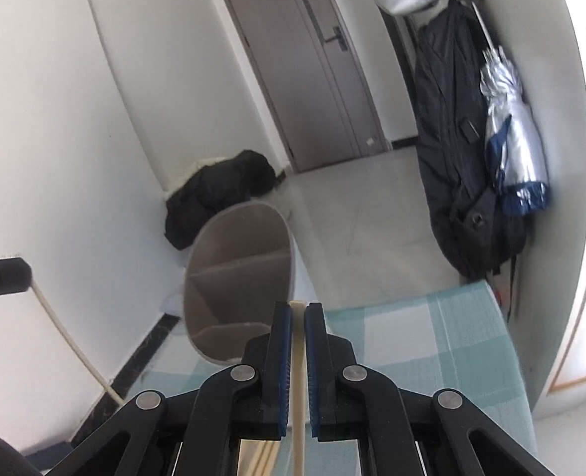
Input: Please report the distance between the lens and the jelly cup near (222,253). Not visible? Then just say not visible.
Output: not visible
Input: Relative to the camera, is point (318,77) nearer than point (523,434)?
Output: nope
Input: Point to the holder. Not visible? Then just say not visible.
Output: (240,279)
